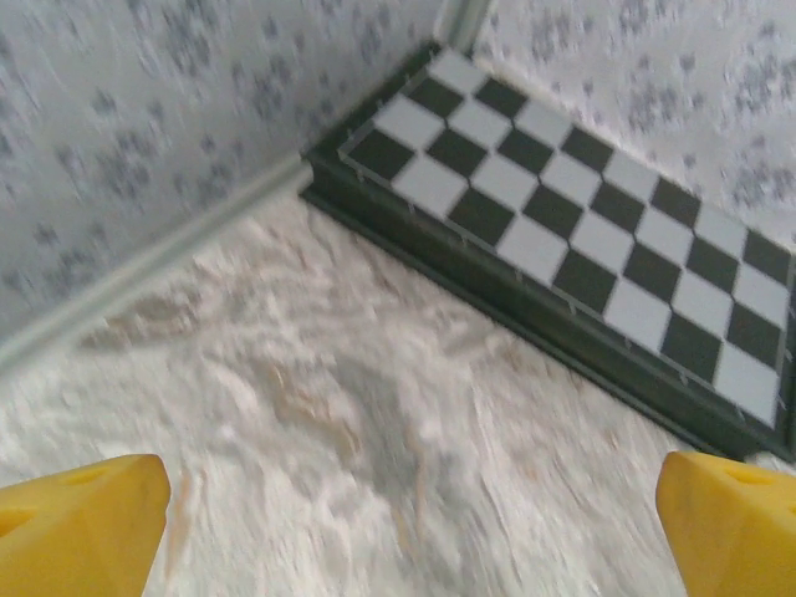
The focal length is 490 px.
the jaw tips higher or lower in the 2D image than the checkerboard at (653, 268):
lower
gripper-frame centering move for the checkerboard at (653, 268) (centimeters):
right by 16.9; down by 5.4
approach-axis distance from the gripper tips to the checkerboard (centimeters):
24.7
